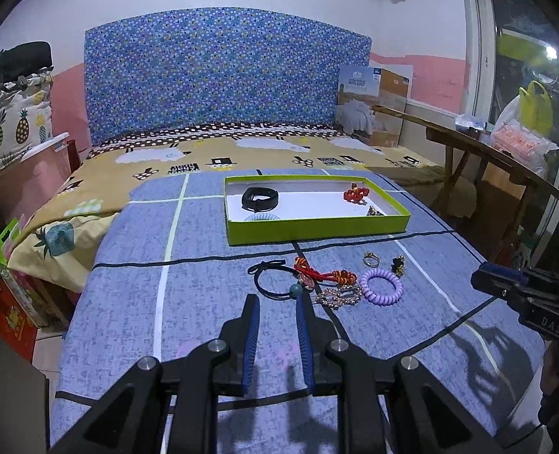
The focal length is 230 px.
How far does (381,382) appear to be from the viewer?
0.060 metres

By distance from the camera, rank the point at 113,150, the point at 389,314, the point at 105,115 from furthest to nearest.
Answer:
the point at 105,115 > the point at 113,150 > the point at 389,314

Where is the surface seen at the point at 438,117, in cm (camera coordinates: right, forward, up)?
(99.4, 109.0, 70.5)

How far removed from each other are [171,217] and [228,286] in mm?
167

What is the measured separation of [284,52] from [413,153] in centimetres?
106.2

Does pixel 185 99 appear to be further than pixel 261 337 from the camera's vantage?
Yes

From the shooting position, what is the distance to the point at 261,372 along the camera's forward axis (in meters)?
0.149

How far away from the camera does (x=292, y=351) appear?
0.167 m

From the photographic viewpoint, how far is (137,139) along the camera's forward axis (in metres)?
1.075

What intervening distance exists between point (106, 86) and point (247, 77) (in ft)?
2.918

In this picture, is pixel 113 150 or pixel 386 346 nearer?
pixel 386 346

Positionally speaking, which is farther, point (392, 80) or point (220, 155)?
point (392, 80)

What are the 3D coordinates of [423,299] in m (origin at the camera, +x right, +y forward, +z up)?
(0.165, 0.221, -0.080)

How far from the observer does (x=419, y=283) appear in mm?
244

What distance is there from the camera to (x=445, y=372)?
139 mm

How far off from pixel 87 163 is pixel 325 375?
4.019 ft

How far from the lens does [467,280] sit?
24.8 centimetres

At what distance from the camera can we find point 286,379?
0.145 metres

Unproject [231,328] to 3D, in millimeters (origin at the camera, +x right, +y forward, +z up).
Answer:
(-20, 88, -42)

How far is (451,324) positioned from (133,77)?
5.346 feet

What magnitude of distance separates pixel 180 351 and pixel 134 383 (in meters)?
0.119

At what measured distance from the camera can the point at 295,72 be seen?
1295 millimetres

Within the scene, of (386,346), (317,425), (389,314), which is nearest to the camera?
(317,425)
